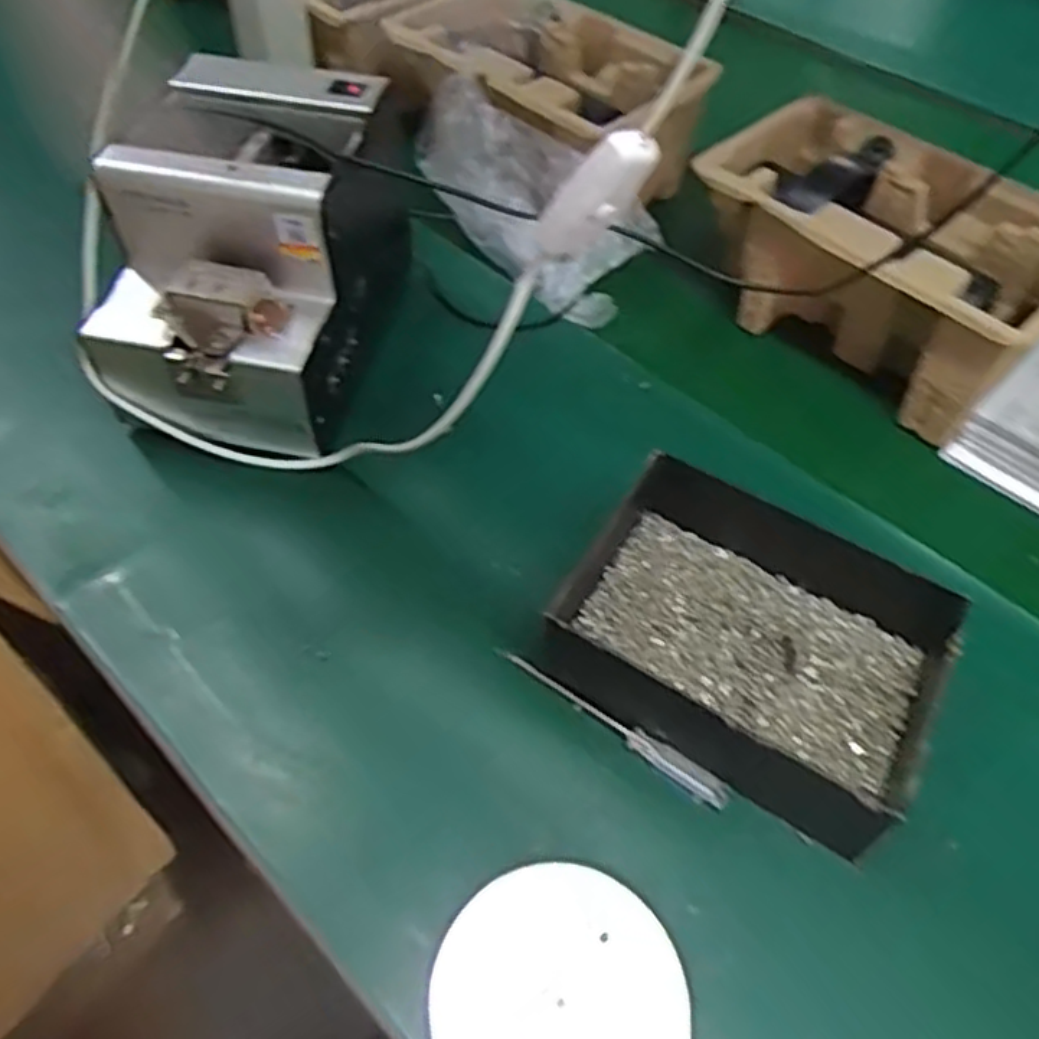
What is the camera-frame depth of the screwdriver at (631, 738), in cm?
41.3
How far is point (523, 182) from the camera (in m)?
0.593
